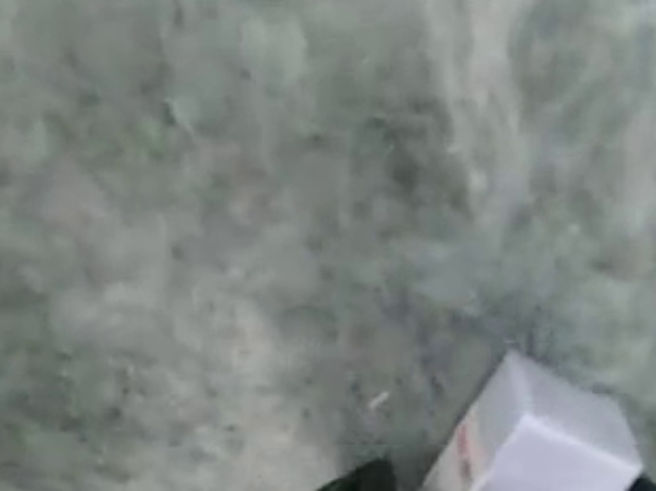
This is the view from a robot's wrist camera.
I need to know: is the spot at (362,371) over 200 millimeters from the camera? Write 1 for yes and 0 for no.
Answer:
0
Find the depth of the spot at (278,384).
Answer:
Approx. 113 millimeters.
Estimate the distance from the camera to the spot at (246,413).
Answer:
Approx. 115 millimeters.
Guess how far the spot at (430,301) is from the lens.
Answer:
Approx. 107 millimeters.
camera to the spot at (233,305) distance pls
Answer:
Approx. 110 millimeters.
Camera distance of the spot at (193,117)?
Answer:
Approx. 102 millimeters.
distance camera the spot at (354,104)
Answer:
Approx. 100 millimeters.
